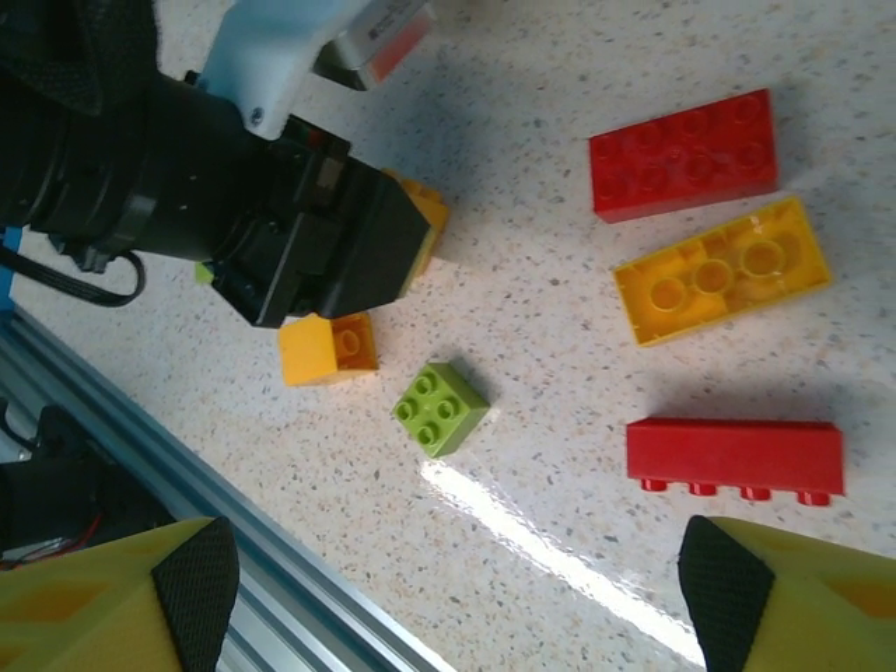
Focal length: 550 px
Input: If the arm is centered on the red brick seen at (685,156) and needs to be centered on the green brick seen at (441,409), does it move right or left in the camera view?
Output: Left
Input: If a tracker's offset is estimated x minus true x (rightward positive), and it put the estimate on the red brick seen at (685,156) when the truth was the green brick seen at (441,409), is the offset negative or positive?
Output: Positive
